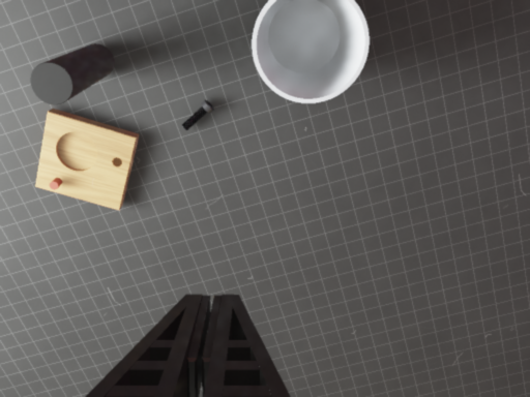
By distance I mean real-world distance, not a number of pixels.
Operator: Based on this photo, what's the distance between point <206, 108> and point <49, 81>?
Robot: Approximately 109 millimeters
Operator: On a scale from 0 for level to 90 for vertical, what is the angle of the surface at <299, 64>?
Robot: Approximately 0 degrees
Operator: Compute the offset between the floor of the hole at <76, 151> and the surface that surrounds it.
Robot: Approximately 4 millimeters
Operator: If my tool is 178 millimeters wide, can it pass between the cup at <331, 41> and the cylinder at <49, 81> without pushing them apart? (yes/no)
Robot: No
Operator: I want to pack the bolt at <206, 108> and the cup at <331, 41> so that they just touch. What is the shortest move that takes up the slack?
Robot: Approximately 49 millimeters
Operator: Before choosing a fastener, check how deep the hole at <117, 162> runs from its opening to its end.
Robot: Approximately 5 millimeters
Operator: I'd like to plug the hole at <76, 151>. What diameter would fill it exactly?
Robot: Approximately 29 millimeters
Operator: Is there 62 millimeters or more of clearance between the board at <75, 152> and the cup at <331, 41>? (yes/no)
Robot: Yes
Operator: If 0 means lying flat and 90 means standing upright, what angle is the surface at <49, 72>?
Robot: Approximately 0 degrees
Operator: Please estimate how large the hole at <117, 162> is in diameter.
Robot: Approximately 7 millimeters
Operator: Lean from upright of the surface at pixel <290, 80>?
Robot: Approximately 13 degrees
